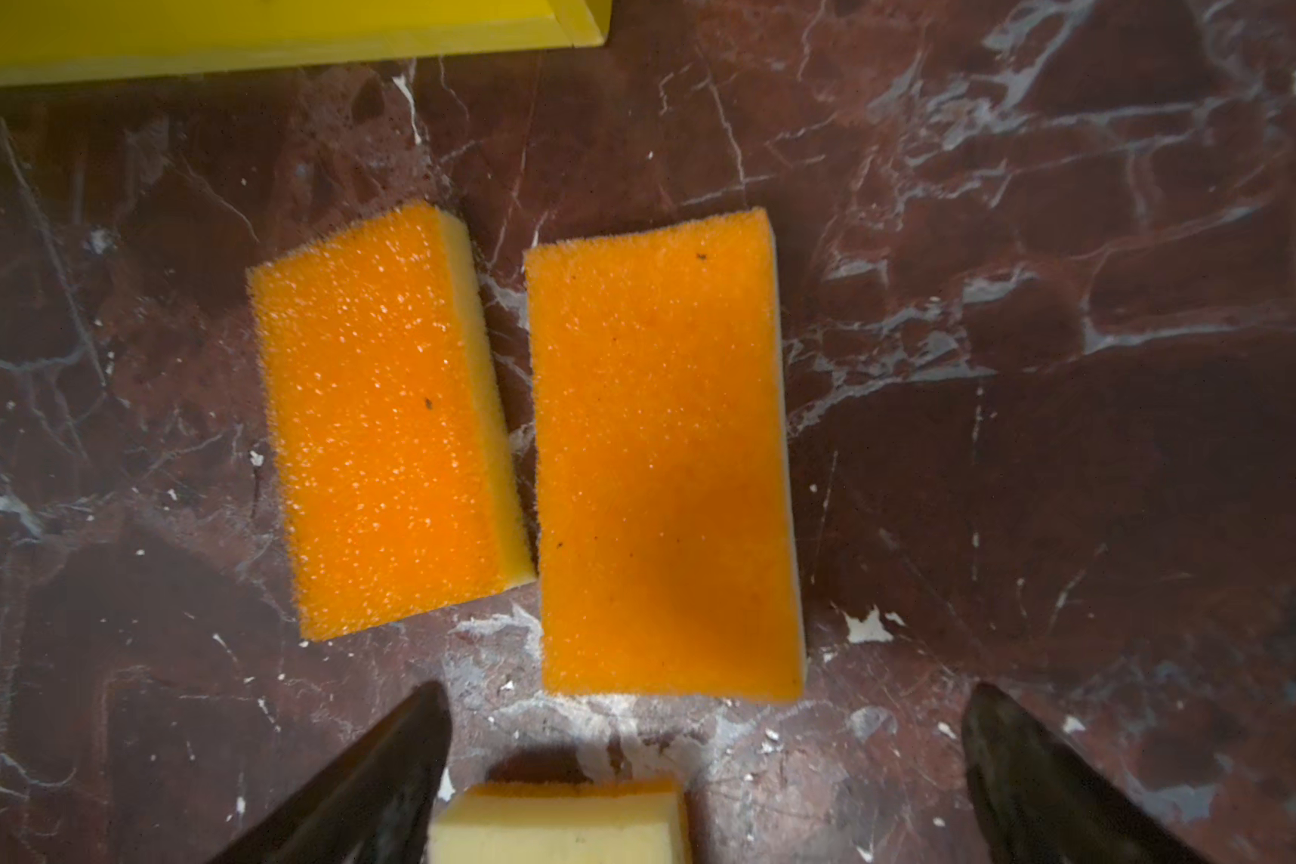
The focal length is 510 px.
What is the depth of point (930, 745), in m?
0.133
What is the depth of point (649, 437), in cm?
13.4
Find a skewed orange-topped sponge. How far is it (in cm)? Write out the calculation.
Location: (389, 434)
Edges: (348, 230), (419, 611)
Size in pixels = √((419 - 348)² + (611 - 230)²) = 388 px
Actual size ≈ 11.2 cm
Depth = focal length × actual size / size in pixels = 510 × 11.2 / 388 = 14.7 cm
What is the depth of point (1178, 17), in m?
0.131
